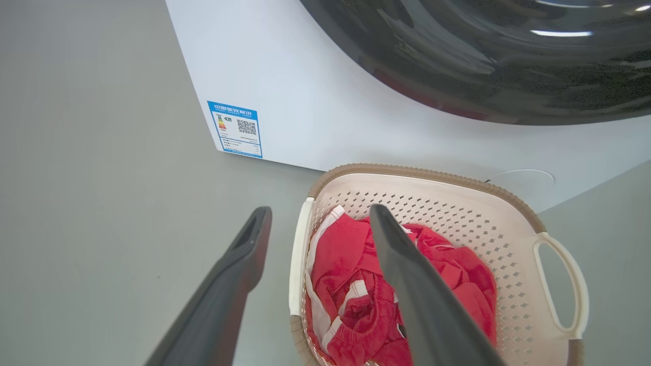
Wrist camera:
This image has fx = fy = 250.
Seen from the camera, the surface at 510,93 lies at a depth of 23 centimetres.
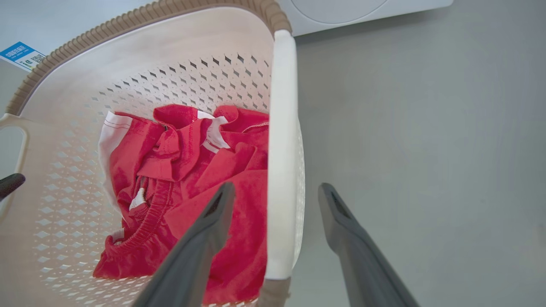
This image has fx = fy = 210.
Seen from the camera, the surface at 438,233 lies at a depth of 17 centimetres.
